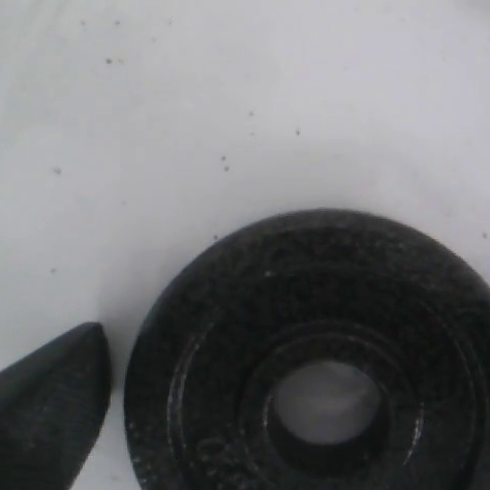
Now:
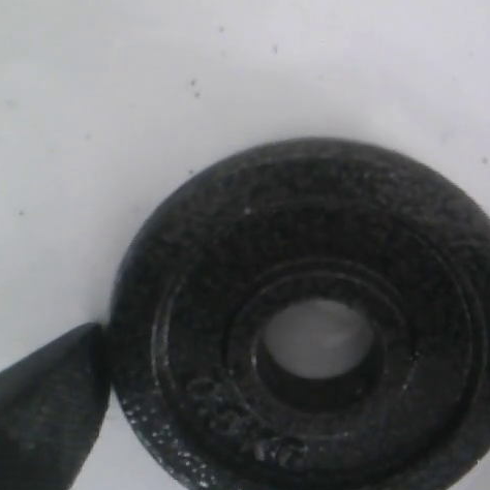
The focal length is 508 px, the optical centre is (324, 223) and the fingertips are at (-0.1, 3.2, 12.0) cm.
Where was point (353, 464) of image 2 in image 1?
out of view
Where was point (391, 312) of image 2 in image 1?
[398, 376]
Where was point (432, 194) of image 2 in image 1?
[438, 264]
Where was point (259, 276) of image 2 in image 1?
[275, 336]
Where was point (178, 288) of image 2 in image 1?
[197, 347]
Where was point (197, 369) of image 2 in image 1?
[209, 428]
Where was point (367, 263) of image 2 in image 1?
[376, 327]
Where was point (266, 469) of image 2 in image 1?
out of view
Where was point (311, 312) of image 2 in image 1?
[321, 375]
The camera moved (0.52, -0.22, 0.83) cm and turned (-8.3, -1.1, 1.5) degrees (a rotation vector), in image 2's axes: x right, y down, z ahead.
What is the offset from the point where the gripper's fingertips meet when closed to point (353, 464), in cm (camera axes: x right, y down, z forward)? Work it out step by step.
In image 1: out of view, so can't triangulate
Depth ≈ 11.6 cm
Right of the camera = (x - centre x) · depth / focal length = (353 - 324) · 11.6 / 508 = 0.7 cm
Down from the camera = (y - centre y) · depth / focal length = (464 - 223) · 11.6 / 508 = 5.5 cm
From the fingertips = (right, down, depth) - fingertips = (0.7, 5.5, 11.6) - (-0.1, 3.2, 12.0) = (0.8, 2.3, -0.4) cm
Between the fingers? no
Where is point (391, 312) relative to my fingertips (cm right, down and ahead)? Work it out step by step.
In image 1: (398, 376)
Lens distortion: small
Corrected for the turn = (398, 376) rotated by (8.3, 1.1, -1.5) degrees = (408, 297)
Disparity in x = 408 - 391 = 17 px
Pixels from centre = 408 - 324 = 84 px
Depth = (focal length · move right - pixels from centre · move ahead) / disparity = (508 · 0.52 - 84 · 0.83) / 17 = (264.16 - 69.72) / 17 = 194.44 / 17 = 11.4 cm
Right of the camera = (x - centre x) · depth / focal length = (391 - 324) · 11.4 / 508 = 1.5 cm
Down from the camera = (y - centre y) · depth / focal length = (312 - 223) · 11.4 / 508 = 2.0 cm
From the fingertips = (right, down, depth) - fingertips = (1.5, 2.0, 11.4) - (-0.1, 3.2, 12.0) = (1.6, -1.2, -0.6) cm
Between the fingers? maybe
